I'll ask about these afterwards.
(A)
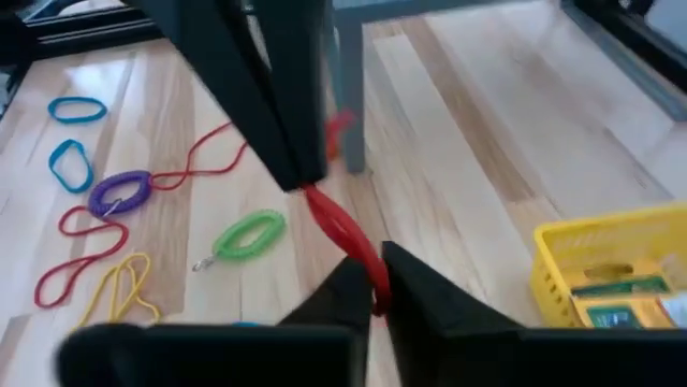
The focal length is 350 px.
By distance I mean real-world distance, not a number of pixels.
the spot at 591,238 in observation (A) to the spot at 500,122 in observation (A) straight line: 15.5 centimetres.
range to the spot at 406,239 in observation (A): 27.7 centimetres.
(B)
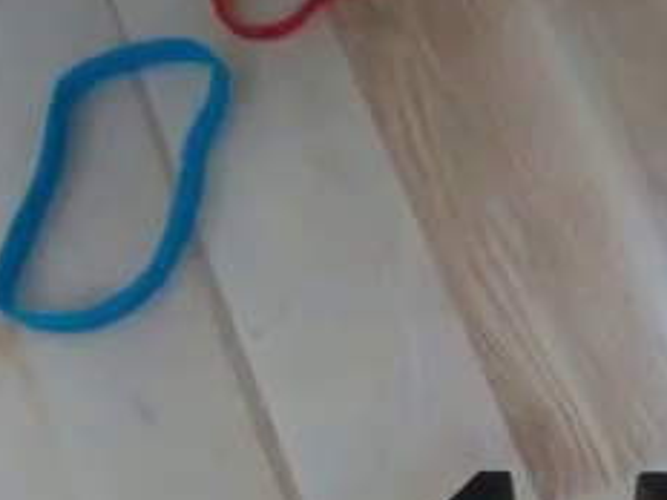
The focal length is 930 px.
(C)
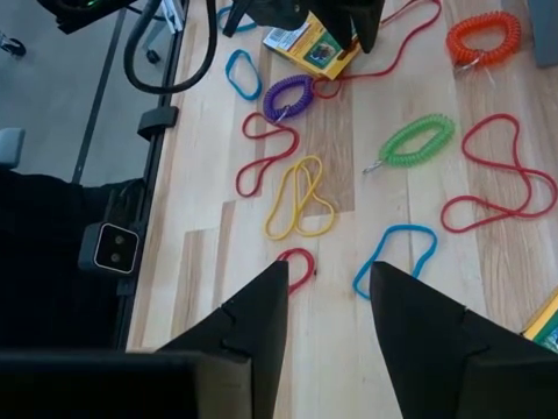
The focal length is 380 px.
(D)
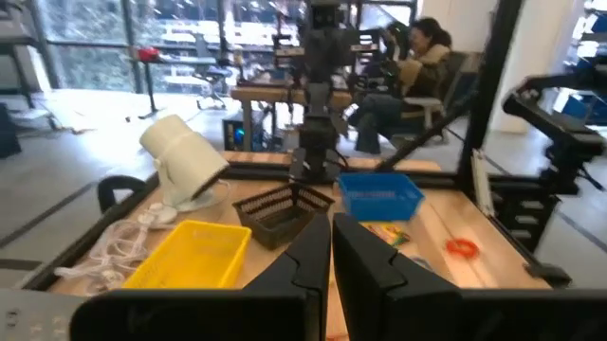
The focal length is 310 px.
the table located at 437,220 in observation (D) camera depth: 62.0 centimetres.
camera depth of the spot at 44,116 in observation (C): 242.1 centimetres.
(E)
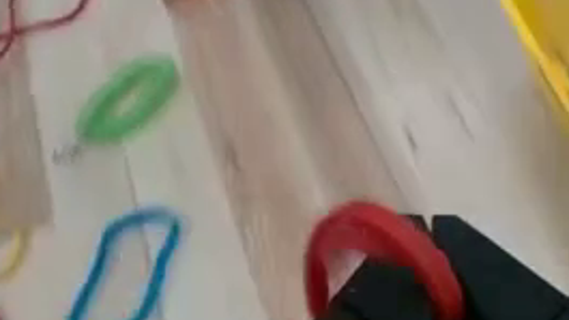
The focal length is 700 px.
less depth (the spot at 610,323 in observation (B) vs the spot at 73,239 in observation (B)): The spot at 610,323 in observation (B).
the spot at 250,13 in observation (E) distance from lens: 39.8 centimetres.
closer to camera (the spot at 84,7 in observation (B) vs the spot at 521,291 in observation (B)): The spot at 521,291 in observation (B).
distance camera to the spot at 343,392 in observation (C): 26.3 centimetres.
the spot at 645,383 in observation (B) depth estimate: 17.8 centimetres.
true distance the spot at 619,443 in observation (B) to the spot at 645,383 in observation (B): 1.3 centimetres.
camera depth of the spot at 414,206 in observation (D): 59.1 centimetres.
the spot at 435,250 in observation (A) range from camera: 26.9 centimetres.
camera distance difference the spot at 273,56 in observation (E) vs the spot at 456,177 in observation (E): 6.0 centimetres.
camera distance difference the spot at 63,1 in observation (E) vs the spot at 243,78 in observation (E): 6.3 centimetres.
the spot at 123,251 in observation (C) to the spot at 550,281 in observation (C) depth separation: 15.5 centimetres.
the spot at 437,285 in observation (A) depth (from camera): 7.3 centimetres.
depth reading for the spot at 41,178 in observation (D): 252.4 centimetres.
